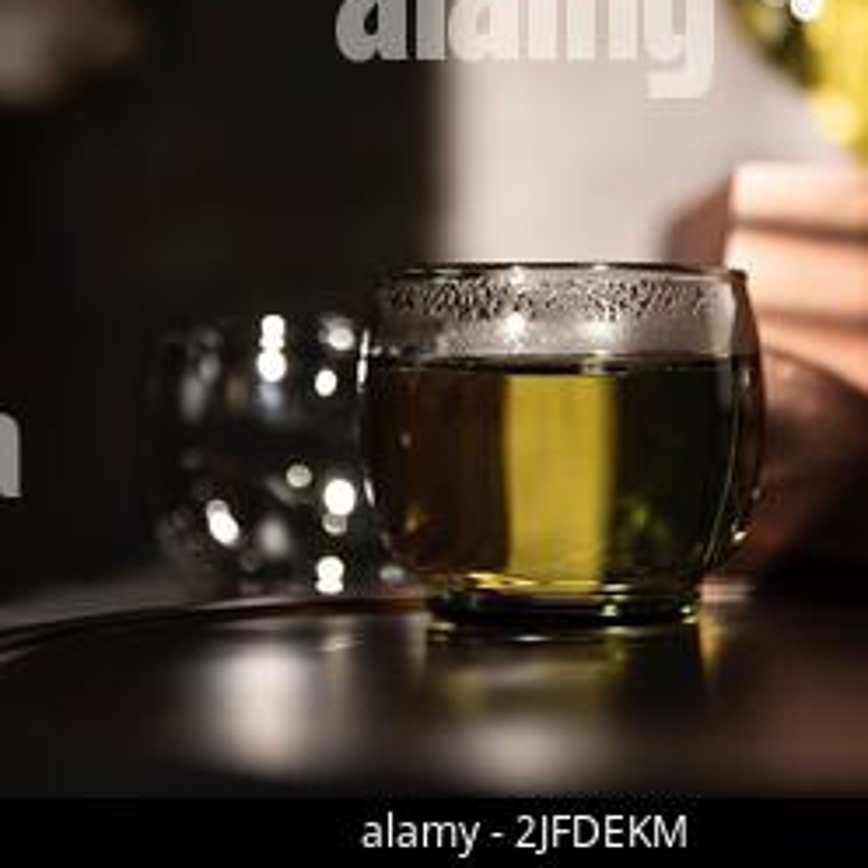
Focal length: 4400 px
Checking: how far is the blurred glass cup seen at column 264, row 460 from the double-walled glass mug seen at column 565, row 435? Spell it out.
three hundred forty-one millimetres
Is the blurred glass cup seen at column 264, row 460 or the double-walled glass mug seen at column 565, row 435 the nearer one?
the double-walled glass mug
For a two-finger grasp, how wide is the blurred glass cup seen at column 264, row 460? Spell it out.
seventy millimetres
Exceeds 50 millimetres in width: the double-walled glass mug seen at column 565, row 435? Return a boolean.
true
